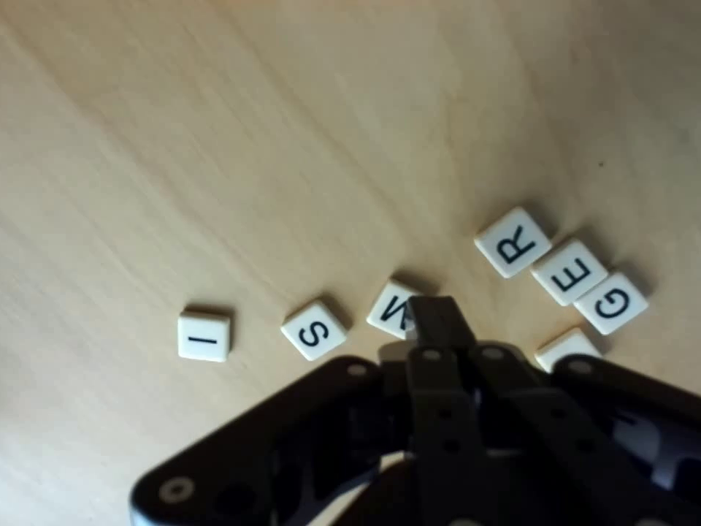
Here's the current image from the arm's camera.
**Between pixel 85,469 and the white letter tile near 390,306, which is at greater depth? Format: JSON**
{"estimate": "pixel 85,469"}

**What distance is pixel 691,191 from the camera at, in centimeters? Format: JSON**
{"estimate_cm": 17.2}

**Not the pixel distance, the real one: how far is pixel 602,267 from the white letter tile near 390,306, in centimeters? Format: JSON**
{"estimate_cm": 7.2}

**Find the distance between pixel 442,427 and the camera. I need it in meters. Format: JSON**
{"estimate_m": 0.094}

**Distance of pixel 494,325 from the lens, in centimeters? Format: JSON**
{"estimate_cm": 19.5}

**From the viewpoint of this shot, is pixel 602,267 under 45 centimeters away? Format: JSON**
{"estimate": true}

